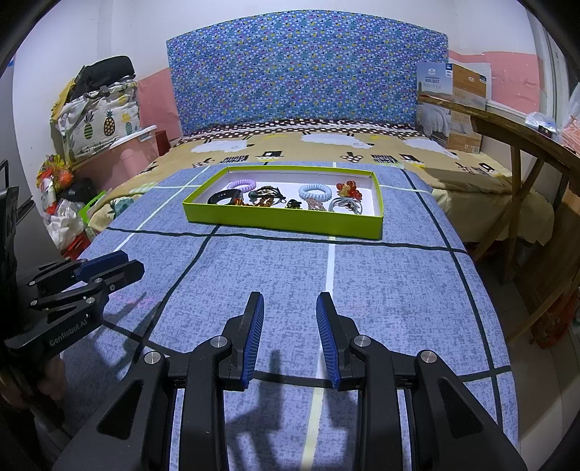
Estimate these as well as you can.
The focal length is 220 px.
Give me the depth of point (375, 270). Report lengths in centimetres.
21.7 centimetres
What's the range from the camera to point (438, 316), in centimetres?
16.4 centimetres
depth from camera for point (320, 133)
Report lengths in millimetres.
1067 millimetres
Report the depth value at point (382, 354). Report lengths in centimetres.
6.7 centimetres
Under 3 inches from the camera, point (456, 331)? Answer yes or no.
No
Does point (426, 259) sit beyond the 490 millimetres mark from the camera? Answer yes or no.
No
